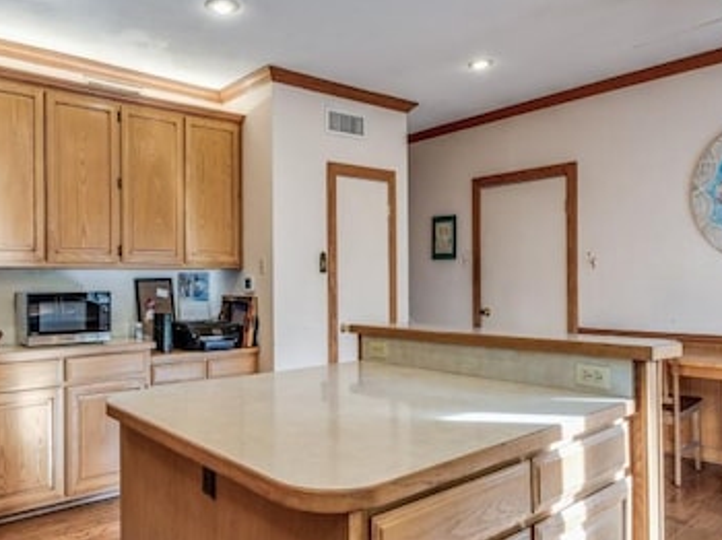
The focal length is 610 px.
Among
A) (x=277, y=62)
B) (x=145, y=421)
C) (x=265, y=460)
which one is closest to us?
(x=265, y=460)

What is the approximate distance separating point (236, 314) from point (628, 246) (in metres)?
2.91

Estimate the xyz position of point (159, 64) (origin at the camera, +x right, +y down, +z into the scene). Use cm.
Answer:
(-135, -137, 398)

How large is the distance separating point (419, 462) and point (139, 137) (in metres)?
3.28

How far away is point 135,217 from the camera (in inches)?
149

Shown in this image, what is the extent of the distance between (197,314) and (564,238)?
295 cm

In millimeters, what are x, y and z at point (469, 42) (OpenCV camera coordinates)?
(649, -1393, 3789)

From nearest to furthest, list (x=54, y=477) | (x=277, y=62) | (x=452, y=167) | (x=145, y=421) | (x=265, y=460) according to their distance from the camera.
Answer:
(x=265, y=460)
(x=145, y=421)
(x=54, y=477)
(x=277, y=62)
(x=452, y=167)

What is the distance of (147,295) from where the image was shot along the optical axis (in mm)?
4090

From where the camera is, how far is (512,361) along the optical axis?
81.9 inches

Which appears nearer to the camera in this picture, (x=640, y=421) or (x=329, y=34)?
(x=640, y=421)

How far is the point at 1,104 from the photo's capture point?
3.27 meters

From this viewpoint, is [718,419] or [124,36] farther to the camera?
[718,419]

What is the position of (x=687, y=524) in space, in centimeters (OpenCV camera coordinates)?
(168, 132, 325)

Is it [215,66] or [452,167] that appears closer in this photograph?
[215,66]

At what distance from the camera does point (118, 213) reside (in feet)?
12.2

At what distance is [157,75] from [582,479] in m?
3.76

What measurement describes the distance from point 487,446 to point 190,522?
2.43 feet

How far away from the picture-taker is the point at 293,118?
4.22 m

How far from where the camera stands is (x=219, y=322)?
406 cm

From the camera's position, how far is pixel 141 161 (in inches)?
150

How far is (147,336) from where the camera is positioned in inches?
157

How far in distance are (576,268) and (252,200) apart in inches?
102
